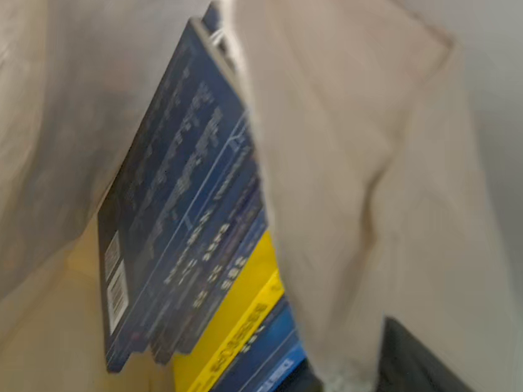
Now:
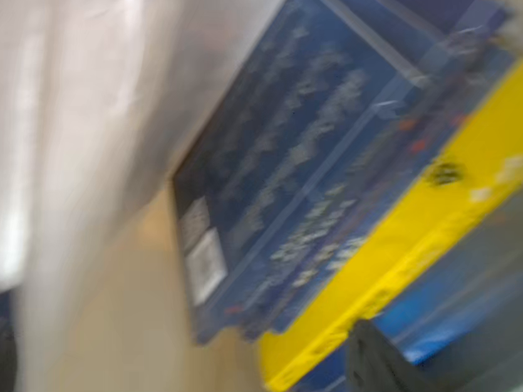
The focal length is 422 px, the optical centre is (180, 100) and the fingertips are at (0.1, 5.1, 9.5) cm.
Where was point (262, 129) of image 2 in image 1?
[160, 163]
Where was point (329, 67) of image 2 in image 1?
[201, 105]
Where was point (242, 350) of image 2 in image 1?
[157, 373]
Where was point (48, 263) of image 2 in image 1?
out of view
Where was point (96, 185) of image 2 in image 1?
out of view
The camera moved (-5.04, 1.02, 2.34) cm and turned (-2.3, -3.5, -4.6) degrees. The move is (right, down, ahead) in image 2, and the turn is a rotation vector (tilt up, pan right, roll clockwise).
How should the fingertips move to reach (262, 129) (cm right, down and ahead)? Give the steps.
Match in image 1: (160, 163)
Lens distortion: small
Without the rotation = (160, 163) rotated by (2.3, 3.5, 4.6) degrees = (182, 145)
Disparity in x = 182 − 262 = -80 px
Pixels from centre = 182 − 180 = 2 px
Depth = (focal length × move right − pixels from centre × move ahead) / disparity = (422 × (-5.04) − 2 × 2.34) / (-80) = (-2126.88 − 4.68) / (-80) = -2131.56 / (-80) = 26.6 cm
Right of the camera = (x − centre x) × depth / focal length = (262 − 180) × 26.6 / 422 = 5.2 cm
Down from the camera = (y − centre y) × depth / focal length = (129 − 100) × 26.6 / 422 = 1.8 cm
From the fingertips = (right, down, depth) − fingertips = (5.2, 1.8, 26.6) − (0.1, 5.1, 9.5) = (5.1, -3.3, 17.1) cm
If I closed now, would that point be between the fingertips? no
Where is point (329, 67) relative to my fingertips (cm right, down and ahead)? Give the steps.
Match in image 1: (201, 105)
Lens distortion: small
Without the rotation = (201, 105) rotated by (2.3, 3.5, 4.6) degrees = (227, 91)
Disparity in x = 227 − 329 = -102 px
Pixels from centre = 227 − 180 = 47 px
Depth = (focal length × move right − pixels from centre × move ahead) / disparity = (422 × (-5.04) − 47 × 2.34) / (-102) = (-2126.88 − 109.98) / (-102) = -2236.86 / (-102) = 21.9 cm
Right of the camera = (x − centre x) × depth / focal length = (329 − 180) × 21.9 / 422 = 7.7 cm
Down from the camera = (y − centre y) × depth / focal length = (67 − 100) × 21.9 / 422 = -1.7 cm
From the fingertips = (right, down, depth) − fingertips = (7.7, -1.7, 21.9) − (0.1, 5.1, 9.5) = (7.6, -6.8, 12.4) cm
If I closed now, would that point be between the fingertips? no
